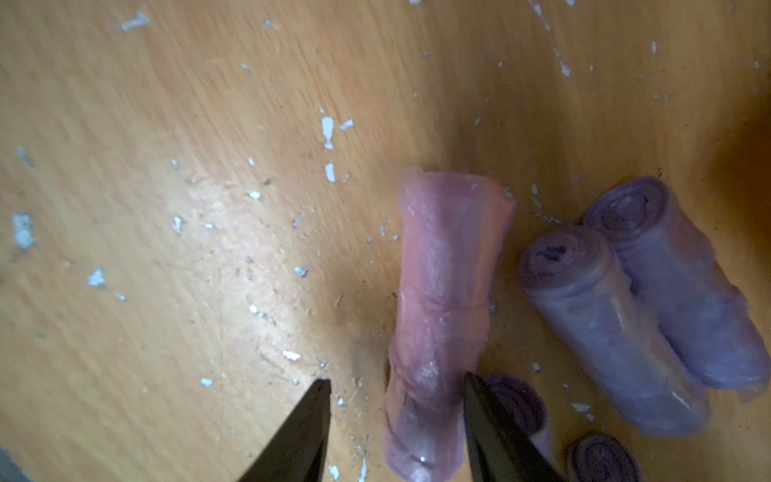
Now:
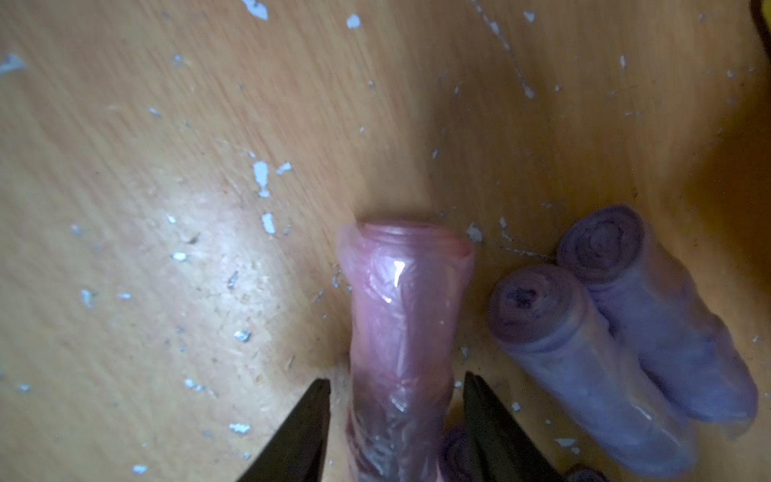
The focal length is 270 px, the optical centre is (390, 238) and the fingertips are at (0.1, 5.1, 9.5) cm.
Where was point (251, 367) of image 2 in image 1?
[306, 301]
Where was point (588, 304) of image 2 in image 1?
[613, 259]
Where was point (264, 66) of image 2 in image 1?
[337, 33]
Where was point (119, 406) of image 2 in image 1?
[195, 323]
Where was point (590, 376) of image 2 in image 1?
[610, 325]
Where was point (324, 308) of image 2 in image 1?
[371, 254]
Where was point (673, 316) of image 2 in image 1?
[691, 277]
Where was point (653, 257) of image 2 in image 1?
[675, 221]
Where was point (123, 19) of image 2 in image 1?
out of view
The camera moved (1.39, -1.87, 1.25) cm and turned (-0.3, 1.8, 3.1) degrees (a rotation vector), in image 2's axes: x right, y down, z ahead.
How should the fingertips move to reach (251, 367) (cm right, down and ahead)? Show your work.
Same point in image 1: (306, 301)
Lens distortion: small
Corrected for the turn = (306, 301) rotated by (0.3, -1.8, -3.1) degrees = (300, 305)
Shift in y = 305 - 367 = -62 px
Pixels from centre = 305 - 238 = 67 px
Depth = (focal length * move down - pixels from centre * move ahead) / shift = (270 * (-1.87) - 67 * 1.25) / (-62) = (-504.9 - 83.75) / (-62) = -588.65 / (-62) = 9.5 cm
Right of the camera: about -4.9 cm
Down from the camera: about 4.2 cm
From the fingertips = (right, down, depth) - fingertips = (-4.9, 4.2, 9.5) - (0.1, 5.1, 9.5) = (-5.0, -0.9, 0.0) cm
Between the fingers? maybe
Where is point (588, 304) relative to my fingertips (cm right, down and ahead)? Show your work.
Same point in image 1: (613, 259)
Lens distortion: small
Corrected for the turn = (613, 259) rotated by (0.3, -1.8, -3.1) degrees = (600, 246)
Shift in y = 246 - 304 = -58 px
Pixels from centre = 246 - 238 = 8 px
Depth = (focal length * move down - pixels from centre * move ahead) / shift = (270 * (-1.87) - 8 * 1.25) / (-58) = (-504.9 - 10) / (-58) = -514.9 / (-58) = 8.9 cm
Right of the camera: about 6.5 cm
Down from the camera: about 2.0 cm
From the fingertips = (right, down, depth) - fingertips = (6.5, 2.0, 8.9) - (0.1, 5.1, 9.5) = (6.4, -3.1, -0.6) cm
Between the fingers? no
